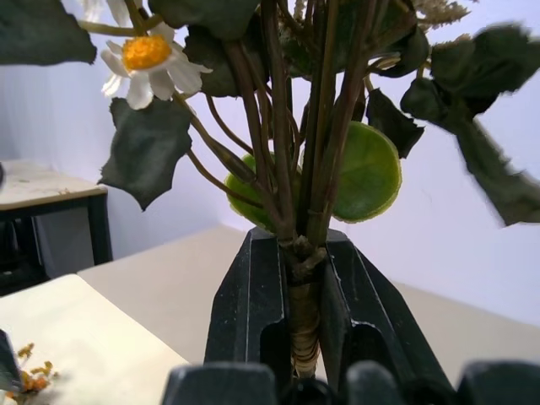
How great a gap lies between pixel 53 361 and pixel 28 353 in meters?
0.043

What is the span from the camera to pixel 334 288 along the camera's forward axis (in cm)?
6.9

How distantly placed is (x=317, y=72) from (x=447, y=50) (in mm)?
51

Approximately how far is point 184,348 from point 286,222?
17.46 inches

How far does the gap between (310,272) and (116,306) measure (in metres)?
0.560

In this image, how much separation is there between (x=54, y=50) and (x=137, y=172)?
3.0 cm

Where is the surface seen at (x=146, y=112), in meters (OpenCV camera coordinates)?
(-0.027, -0.020, 0.076)

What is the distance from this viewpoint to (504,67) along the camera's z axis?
0.293 ft

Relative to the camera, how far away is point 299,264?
78 millimetres

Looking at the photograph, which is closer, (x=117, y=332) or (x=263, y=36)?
(x=263, y=36)

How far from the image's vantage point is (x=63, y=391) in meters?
0.379

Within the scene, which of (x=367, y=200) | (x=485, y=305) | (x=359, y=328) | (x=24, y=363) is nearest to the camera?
(x=359, y=328)

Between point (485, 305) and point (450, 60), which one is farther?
point (485, 305)

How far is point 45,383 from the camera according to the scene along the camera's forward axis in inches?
15.19

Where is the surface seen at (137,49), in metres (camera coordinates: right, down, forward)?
(-0.026, -0.031, 0.067)

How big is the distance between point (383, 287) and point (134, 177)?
0.199 ft

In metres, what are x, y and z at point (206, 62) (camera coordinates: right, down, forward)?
(-0.013, -0.030, 0.071)

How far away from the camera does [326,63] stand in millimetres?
68

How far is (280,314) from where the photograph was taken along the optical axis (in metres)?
0.061

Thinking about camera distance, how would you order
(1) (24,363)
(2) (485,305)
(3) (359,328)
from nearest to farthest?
1. (3) (359,328)
2. (1) (24,363)
3. (2) (485,305)

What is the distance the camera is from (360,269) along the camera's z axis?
7.3 cm

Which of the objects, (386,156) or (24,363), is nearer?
(386,156)

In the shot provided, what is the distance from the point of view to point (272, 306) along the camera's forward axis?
6.2 centimetres
